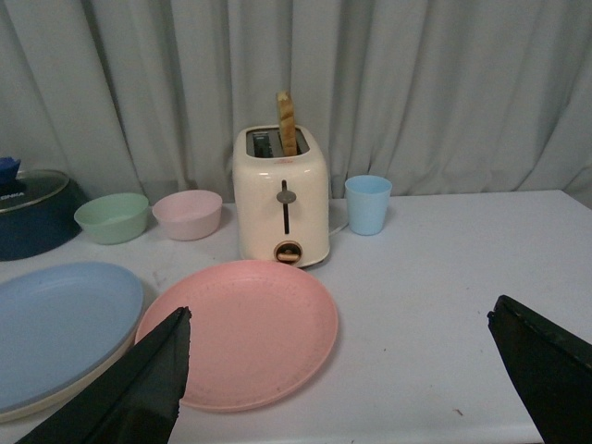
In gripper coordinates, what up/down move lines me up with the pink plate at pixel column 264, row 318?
down: 10.4 inches
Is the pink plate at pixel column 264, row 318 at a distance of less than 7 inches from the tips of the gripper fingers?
no
